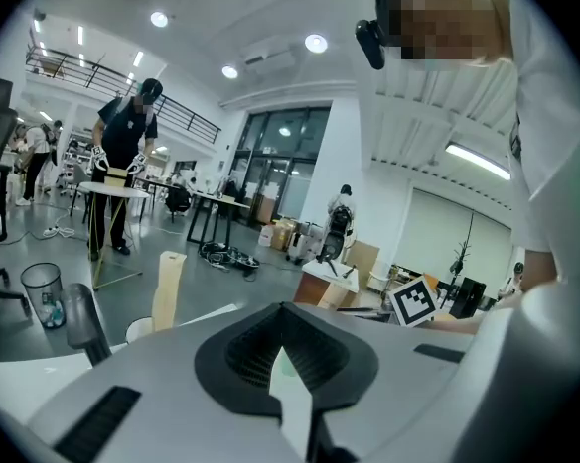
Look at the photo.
<question>For the spot at pixel [346, 259] and the spot at pixel [187, 135], whose distance to the camera is larger?</question>
<answer>the spot at pixel [187, 135]</answer>
<question>Give me the depth of the spot at pixel [213, 251]. I need it in feet. A rough figure will do.</question>
<answer>approximately 6 feet</answer>
<question>What's the additional depth of the spot at pixel [392, 194] compared with the spot at pixel [297, 281], in feet? A rough figure will do.</question>
<answer>approximately 3 feet</answer>
<question>Compute the depth of the spot at pixel [303, 142] in camera coordinates. I need it in feet. A rough figure will do.</question>
<answer>approximately 14 feet</answer>
<question>how far away is the spot at pixel [190, 102] from the camera in this shot
I need it in feet. A rough figure will do.</question>
<answer>approximately 12 feet</answer>
